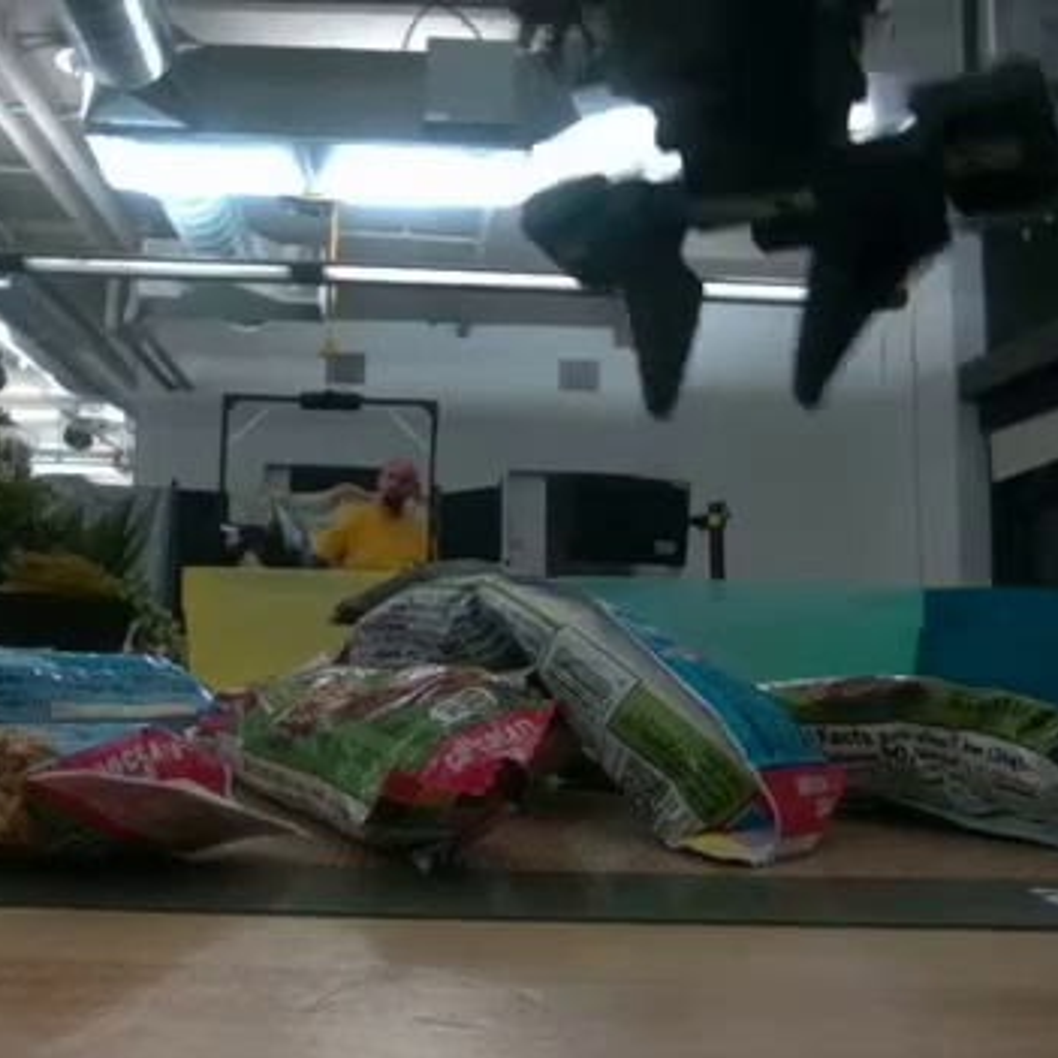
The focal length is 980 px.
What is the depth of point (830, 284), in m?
0.315
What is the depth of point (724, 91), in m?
0.329
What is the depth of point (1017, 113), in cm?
27.7
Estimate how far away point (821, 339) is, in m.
0.314
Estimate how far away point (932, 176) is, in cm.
30.3
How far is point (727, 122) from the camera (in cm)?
33.9
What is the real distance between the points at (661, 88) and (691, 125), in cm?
2.9
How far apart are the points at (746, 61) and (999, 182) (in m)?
0.098
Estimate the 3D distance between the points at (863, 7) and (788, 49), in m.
0.067
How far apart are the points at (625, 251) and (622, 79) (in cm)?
6.5
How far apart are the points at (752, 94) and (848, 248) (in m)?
0.065
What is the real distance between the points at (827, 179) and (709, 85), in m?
0.051
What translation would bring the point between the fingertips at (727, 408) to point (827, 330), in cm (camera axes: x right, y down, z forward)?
2.4, -2.2, -2.5
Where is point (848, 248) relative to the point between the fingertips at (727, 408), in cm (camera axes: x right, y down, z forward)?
3.0, -4.7, -2.6
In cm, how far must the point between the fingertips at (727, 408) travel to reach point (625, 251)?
7.2
